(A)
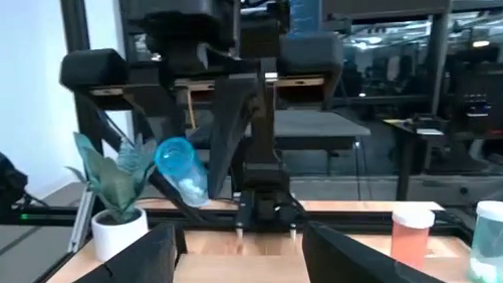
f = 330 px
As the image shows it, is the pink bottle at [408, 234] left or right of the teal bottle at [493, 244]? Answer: Left.
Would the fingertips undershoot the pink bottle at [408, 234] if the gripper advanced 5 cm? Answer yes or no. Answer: Yes.
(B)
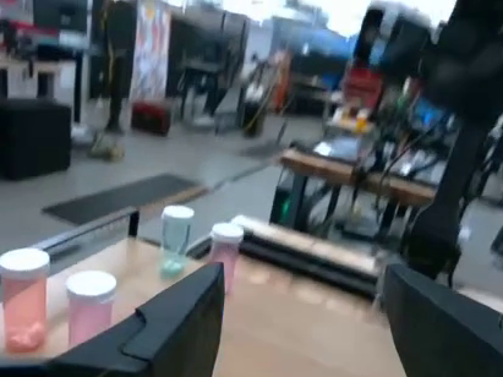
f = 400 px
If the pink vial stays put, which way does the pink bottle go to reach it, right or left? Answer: Left.
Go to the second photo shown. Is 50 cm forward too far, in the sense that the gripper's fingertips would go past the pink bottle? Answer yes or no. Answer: Yes.
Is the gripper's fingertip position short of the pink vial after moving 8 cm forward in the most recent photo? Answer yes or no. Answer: Yes.
